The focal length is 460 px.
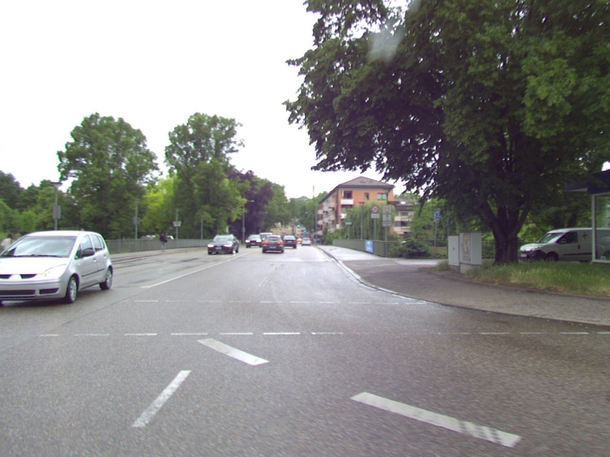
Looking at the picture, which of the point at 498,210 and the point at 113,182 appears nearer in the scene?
the point at 498,210

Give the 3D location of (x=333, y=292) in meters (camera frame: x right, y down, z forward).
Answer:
(0.70, 1.53, 11.31)

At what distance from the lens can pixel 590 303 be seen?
9698 mm

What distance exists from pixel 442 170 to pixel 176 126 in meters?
64.5

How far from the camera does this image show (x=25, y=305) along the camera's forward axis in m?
8.24

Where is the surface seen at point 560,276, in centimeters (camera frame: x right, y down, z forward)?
(661, 120, 1191)

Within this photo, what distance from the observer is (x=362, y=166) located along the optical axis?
55.7ft

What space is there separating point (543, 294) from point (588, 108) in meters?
5.45

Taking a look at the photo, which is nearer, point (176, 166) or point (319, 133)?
point (319, 133)

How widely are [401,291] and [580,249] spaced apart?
14762 millimetres

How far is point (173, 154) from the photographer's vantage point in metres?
77.1

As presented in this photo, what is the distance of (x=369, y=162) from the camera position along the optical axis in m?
16.8

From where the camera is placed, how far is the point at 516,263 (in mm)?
14771

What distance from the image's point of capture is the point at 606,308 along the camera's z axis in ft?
29.7

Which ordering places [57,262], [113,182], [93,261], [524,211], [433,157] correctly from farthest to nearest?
[113,182] > [433,157] > [524,211] > [93,261] > [57,262]

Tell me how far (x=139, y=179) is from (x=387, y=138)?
62194mm

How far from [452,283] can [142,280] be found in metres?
8.66

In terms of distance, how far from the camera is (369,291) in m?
12.0

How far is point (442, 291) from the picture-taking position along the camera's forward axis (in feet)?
39.2

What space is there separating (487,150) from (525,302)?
4.20 meters

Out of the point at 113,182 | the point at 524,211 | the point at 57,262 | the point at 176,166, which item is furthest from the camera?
the point at 176,166

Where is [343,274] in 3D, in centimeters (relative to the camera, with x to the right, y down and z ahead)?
(140, 161, 1656)

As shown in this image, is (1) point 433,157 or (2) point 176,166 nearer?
(1) point 433,157
